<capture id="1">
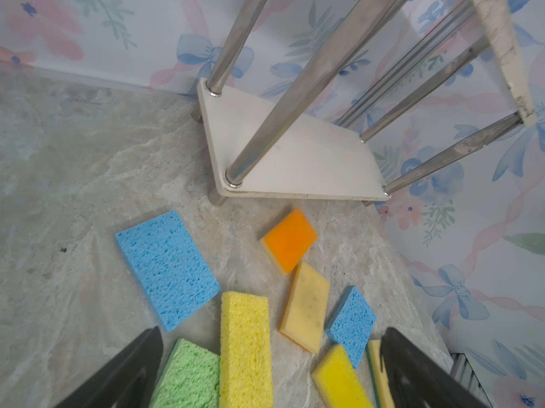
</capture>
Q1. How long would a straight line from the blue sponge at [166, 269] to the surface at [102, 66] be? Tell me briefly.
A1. Approximately 0.31m.

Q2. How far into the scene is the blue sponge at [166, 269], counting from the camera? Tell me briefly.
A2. Its depth is about 0.27m.

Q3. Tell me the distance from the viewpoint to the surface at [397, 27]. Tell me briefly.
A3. Looks like 0.54m.

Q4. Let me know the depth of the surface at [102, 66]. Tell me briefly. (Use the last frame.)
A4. Maybe 0.35m.

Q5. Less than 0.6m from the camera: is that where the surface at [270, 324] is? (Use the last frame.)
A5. yes

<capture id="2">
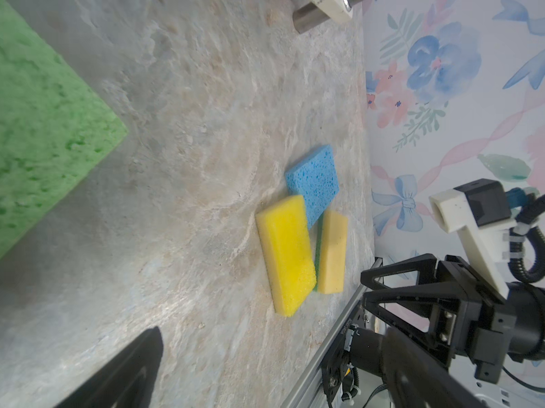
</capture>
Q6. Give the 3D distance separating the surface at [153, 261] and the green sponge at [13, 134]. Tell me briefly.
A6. The distance is about 0.09m.

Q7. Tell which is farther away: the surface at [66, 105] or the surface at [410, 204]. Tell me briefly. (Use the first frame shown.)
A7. the surface at [410, 204]

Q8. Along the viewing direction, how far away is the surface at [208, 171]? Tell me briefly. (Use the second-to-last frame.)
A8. Around 0.39m.

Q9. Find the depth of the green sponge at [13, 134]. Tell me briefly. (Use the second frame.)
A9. Approximately 0.09m.

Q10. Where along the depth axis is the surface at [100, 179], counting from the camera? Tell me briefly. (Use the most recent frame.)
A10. It's 0.13m away.

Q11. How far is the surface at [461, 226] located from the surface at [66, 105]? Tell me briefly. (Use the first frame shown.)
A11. I'd say 0.84m.

